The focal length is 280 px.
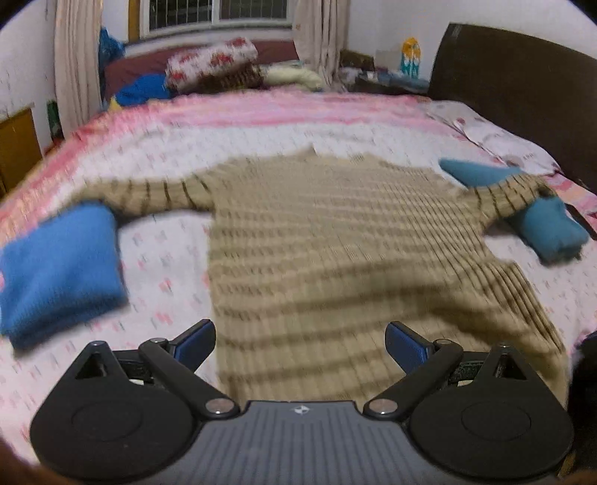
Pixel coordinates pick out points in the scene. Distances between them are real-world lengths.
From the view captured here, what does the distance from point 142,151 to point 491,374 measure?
0.63 m

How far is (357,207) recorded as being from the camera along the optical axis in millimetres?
359

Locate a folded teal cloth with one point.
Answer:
(552, 228)

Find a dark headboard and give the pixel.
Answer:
(522, 86)

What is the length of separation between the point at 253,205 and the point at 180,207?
0.10 m

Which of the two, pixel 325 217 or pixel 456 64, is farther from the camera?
pixel 456 64

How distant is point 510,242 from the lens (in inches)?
14.20

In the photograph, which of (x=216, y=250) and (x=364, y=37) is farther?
(x=364, y=37)

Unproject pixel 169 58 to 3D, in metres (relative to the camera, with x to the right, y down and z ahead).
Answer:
(-0.991, -1.511, 1.511)

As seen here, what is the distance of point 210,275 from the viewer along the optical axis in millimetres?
266

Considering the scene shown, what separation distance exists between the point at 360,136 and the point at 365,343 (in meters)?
0.57

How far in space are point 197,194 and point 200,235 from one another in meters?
0.06

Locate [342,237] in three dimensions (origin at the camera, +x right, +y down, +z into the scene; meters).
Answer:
(0.046, -0.025, 0.314)

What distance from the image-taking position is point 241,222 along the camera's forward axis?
0.31 m

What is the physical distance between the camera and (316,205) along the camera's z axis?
355 mm

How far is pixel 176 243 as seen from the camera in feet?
0.97

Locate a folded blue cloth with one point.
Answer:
(60, 272)

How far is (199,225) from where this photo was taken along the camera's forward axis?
316 mm

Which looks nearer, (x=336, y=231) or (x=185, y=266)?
(x=185, y=266)

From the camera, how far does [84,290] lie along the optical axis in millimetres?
206
